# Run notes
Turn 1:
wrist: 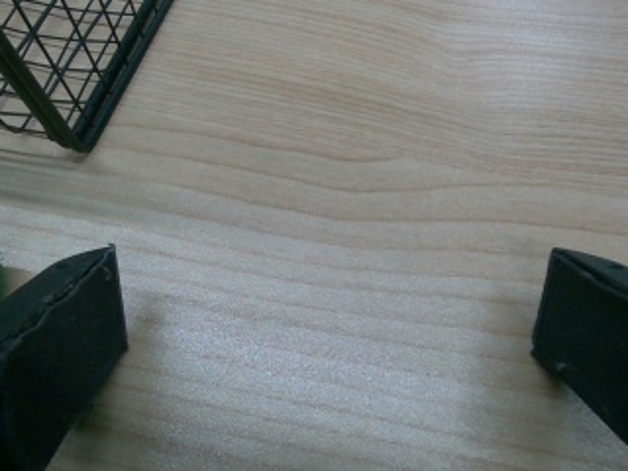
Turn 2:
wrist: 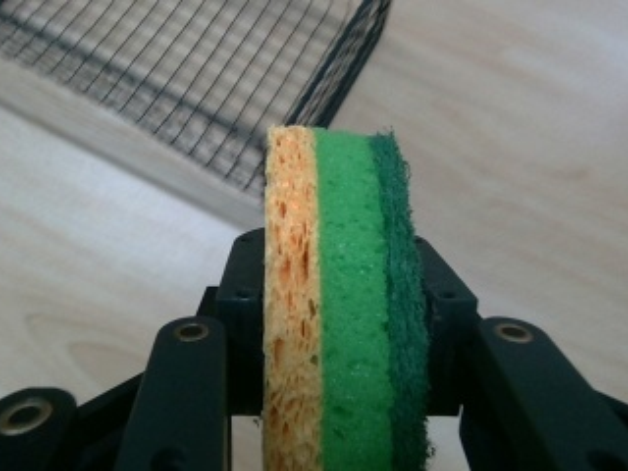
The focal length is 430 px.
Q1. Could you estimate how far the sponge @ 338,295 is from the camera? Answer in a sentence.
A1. I'd estimate 7.0 centimeters.

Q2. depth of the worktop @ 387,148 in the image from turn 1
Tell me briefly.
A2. 12.2 centimeters.

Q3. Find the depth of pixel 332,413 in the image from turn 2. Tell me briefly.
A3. Depth: 6.5 centimeters.

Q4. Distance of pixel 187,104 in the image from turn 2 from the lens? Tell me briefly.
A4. 25.3 centimeters or so.

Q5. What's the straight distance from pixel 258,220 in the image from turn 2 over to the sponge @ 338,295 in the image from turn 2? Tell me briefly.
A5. Just about 17.0 centimeters.

